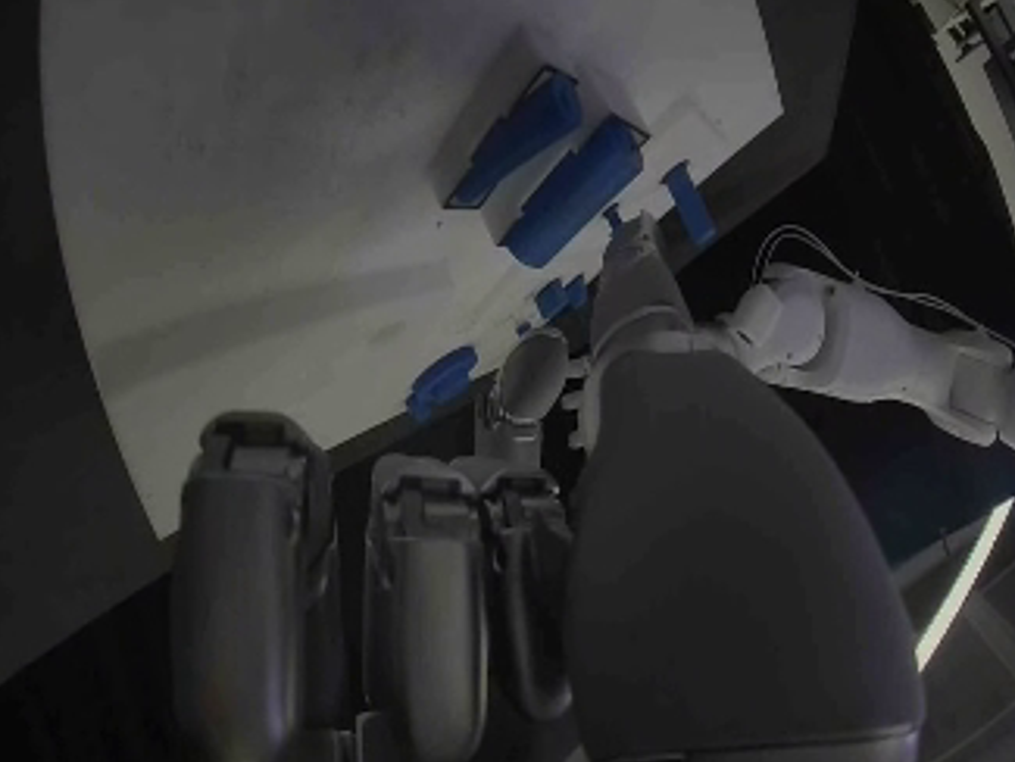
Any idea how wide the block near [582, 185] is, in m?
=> 0.022 meters
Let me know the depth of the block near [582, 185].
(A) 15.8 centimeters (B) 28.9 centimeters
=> A
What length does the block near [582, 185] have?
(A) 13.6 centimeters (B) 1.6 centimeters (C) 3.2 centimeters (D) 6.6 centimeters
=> D
